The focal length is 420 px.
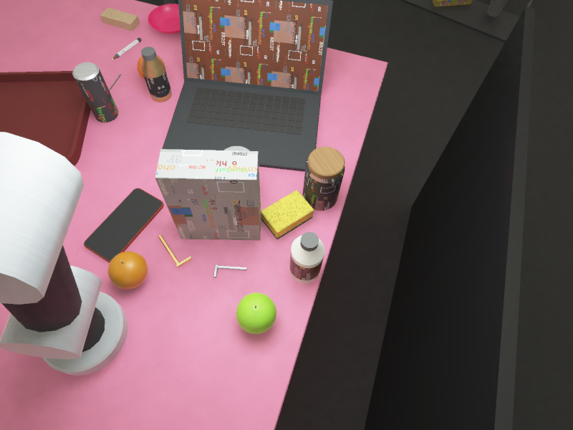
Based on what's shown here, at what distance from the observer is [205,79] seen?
1012 millimetres

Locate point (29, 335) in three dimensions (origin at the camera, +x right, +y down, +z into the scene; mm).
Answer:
(-336, 157, 545)

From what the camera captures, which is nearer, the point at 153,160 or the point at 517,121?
the point at 517,121

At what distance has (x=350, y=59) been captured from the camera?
3.586 ft

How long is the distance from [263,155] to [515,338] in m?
0.586

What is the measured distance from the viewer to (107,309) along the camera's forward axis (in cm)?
71.4

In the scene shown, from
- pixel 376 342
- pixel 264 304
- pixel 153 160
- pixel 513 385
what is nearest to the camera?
pixel 513 385

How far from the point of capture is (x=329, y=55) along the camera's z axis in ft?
3.600

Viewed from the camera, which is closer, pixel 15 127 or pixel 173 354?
pixel 173 354

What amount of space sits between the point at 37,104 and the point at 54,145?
0.459 feet

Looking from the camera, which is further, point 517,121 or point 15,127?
point 15,127

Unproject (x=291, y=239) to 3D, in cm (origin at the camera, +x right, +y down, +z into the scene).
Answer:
(0.9, 4.8, 82.9)

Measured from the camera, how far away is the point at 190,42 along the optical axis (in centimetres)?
96.3

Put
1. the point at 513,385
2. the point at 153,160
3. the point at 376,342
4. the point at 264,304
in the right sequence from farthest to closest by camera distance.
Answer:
the point at 376,342, the point at 153,160, the point at 264,304, the point at 513,385

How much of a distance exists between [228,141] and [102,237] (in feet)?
1.086

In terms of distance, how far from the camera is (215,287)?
0.775 meters

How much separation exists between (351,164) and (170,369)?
55.0 cm

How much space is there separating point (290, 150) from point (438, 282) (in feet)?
1.417

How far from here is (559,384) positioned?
130.1 centimetres

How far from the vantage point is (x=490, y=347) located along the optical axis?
55.6 centimetres

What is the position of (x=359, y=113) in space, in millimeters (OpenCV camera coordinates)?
(176, -243, 999)

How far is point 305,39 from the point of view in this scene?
93.7cm

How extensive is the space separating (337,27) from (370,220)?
1117 millimetres
